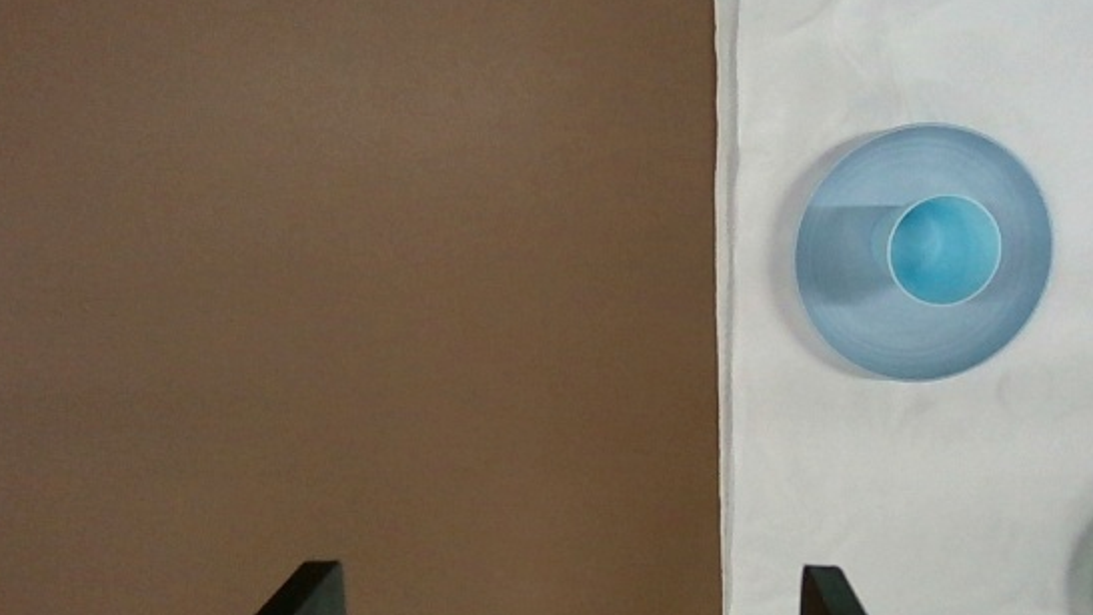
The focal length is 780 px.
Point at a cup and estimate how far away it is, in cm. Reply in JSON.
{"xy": [947, 251], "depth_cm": 59.9}
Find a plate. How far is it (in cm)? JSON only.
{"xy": [845, 293], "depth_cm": 61.4}
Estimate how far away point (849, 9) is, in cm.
58.5
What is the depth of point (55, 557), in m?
0.684
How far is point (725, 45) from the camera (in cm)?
59.3
